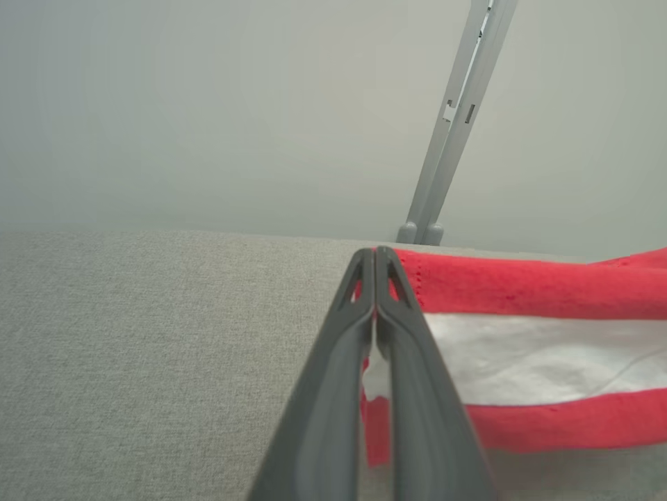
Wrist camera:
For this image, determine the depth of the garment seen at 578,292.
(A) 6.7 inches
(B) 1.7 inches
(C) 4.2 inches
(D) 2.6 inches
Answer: C
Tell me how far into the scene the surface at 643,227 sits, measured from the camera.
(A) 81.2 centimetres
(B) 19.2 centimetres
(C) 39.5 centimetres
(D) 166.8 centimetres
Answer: A
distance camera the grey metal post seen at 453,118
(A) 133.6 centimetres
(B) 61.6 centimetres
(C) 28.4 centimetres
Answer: B
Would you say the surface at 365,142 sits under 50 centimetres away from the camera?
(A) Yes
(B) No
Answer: B
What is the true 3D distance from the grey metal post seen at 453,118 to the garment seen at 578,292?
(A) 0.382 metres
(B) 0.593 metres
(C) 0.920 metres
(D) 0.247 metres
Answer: B
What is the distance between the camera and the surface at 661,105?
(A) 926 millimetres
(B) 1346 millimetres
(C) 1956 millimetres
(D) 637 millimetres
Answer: D
